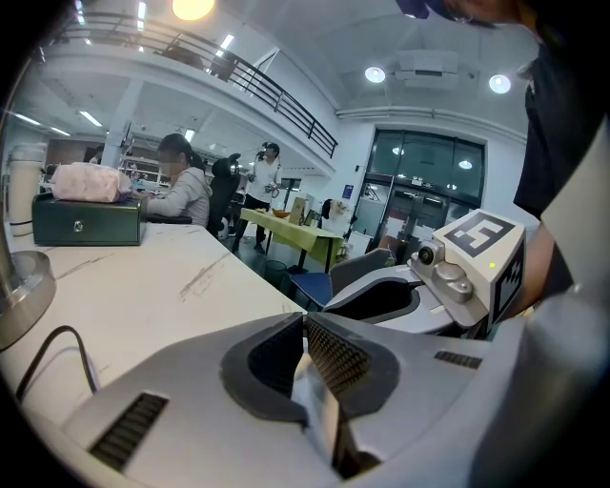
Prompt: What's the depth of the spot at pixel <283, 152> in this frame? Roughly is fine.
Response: ~12 feet

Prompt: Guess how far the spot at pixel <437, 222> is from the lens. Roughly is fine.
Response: ~10 feet

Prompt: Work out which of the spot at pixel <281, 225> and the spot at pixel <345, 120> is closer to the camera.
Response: The spot at pixel <281, 225>

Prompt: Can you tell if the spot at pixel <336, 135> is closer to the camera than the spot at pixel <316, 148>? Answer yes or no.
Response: No

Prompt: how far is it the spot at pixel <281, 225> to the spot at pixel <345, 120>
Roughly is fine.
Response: ~18 feet

